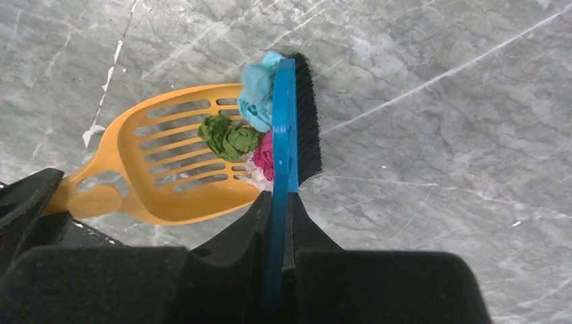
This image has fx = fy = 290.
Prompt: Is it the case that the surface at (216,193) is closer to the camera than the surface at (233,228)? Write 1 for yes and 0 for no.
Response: 0

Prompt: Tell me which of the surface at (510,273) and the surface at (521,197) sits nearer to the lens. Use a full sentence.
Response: From the camera's viewpoint, the closer of the surface at (510,273) and the surface at (521,197) is the surface at (521,197).

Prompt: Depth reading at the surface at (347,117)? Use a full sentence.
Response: Along the camera's viewing axis, the surface at (347,117) is 8.4 inches out.

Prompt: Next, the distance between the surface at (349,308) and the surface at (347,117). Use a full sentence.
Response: From the surface at (349,308) to the surface at (347,117) it is 7.6 inches.

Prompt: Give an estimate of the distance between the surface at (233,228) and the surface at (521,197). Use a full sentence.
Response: The surface at (233,228) and the surface at (521,197) sit about 9.7 inches from each other.

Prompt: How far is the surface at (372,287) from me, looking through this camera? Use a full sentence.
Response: The surface at (372,287) has a depth from the camera of 1.2 inches.

